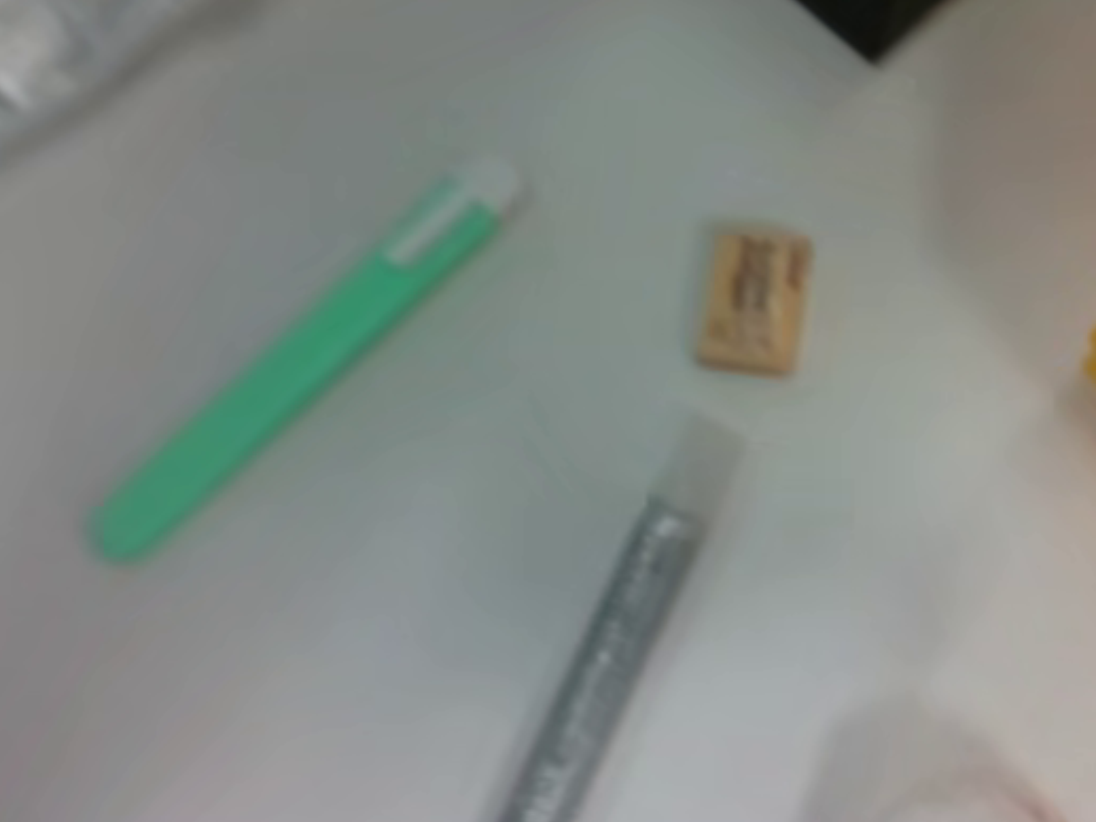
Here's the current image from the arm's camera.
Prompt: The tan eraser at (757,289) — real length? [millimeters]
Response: 35mm

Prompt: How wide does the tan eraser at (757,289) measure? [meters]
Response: 0.023m

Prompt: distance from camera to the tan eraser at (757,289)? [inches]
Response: 11.7in

